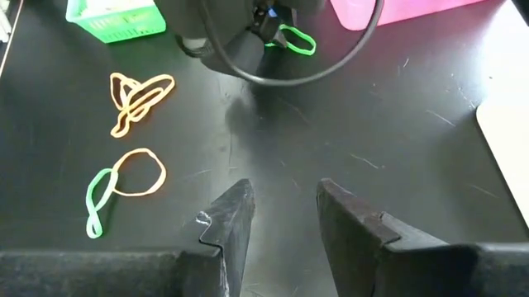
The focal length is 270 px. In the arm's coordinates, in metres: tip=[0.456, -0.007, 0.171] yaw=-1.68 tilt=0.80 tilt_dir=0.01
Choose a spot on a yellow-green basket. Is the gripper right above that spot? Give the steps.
Yellow-green basket: at (116, 25)
Spot straight below the gripper: (294, 237)
Offset right in the picture: about -0.216 m
Offset up in the picture: about 0.257 m
Picture right, in the arm's axes = (cos(yaw), sin(yaw)) = (cos(-1.68), sin(-1.68)) = (-0.109, -0.994)
Picture up, in the arm's axes = (-sin(yaw), cos(yaw)) = (0.994, -0.109)
Move = offset right * picture right + offset up * picture up = -0.216 * (-0.109, -0.994) + 0.257 * (0.994, -0.109) = (0.279, 0.187) m
Target = tip + move = (0.456, -0.007) + (0.279, 0.187) = (0.735, 0.180) m
Length of the move = sqrt(0.279^2 + 0.187^2) = 0.336 m
Lined up (within 0.02 m)? 0.336 >= 0.02, so no
